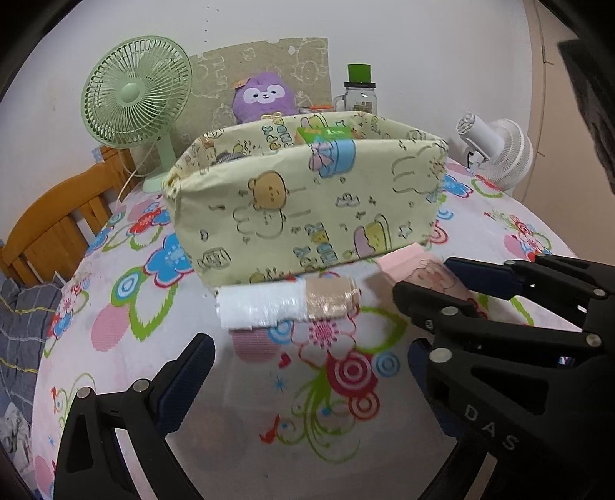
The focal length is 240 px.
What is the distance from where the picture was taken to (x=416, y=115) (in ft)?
1.95

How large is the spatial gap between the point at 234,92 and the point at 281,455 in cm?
66.4

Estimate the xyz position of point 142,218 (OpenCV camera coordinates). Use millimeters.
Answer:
(-272, -82, 308)

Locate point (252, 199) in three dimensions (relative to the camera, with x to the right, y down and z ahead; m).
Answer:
(-0.032, -0.038, 0.125)

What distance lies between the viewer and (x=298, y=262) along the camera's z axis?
0.17 meters

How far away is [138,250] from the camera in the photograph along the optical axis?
24.2 centimetres

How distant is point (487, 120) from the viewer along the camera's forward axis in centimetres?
62.7

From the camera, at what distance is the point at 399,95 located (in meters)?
0.54

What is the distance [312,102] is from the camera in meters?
0.52

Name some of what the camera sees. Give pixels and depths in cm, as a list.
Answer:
- wrapped roll (288, 304): 15.0 cm

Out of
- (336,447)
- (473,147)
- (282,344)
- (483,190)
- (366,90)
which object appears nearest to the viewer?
(336,447)

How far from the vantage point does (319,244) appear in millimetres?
164

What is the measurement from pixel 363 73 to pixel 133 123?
1.537 ft

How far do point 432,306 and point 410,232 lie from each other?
0.10 meters

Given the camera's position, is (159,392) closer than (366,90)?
Yes

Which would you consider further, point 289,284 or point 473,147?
point 473,147

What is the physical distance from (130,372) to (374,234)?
8.56 inches

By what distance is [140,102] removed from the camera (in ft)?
0.78
